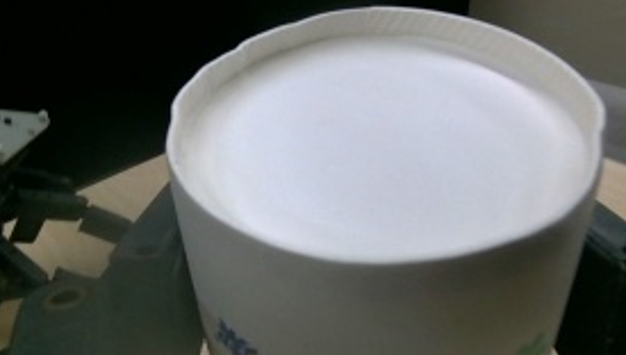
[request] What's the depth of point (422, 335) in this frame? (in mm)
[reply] About 56 millimeters.
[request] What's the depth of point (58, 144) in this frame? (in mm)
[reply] About 833 millimeters.
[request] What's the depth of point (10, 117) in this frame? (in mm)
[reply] About 314 millimeters.
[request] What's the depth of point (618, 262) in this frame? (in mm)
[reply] About 69 millimeters.
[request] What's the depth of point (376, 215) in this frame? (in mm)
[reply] About 63 millimeters.
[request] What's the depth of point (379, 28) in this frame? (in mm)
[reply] About 90 millimeters.
